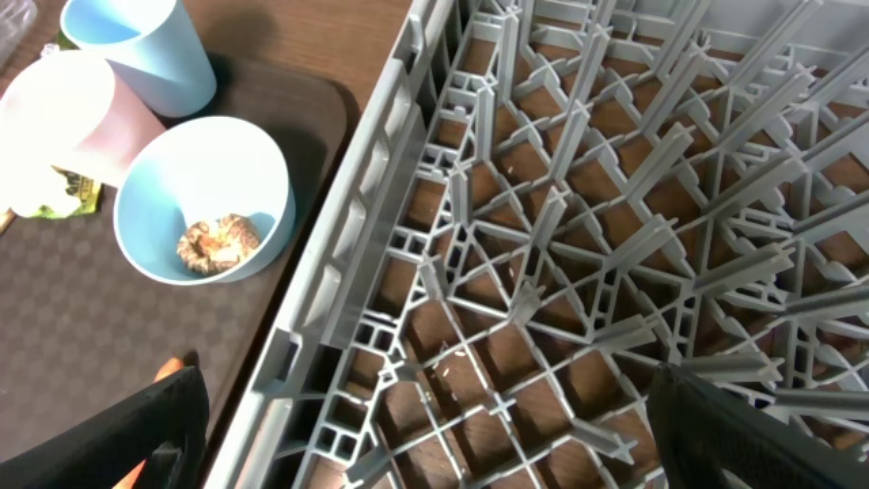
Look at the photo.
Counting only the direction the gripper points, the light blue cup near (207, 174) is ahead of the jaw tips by 246 mm.
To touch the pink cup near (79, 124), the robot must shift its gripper 226 mm to the left, 24 mm up and 212 mm forward.
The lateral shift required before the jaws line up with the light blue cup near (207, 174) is 168 mm to the left.
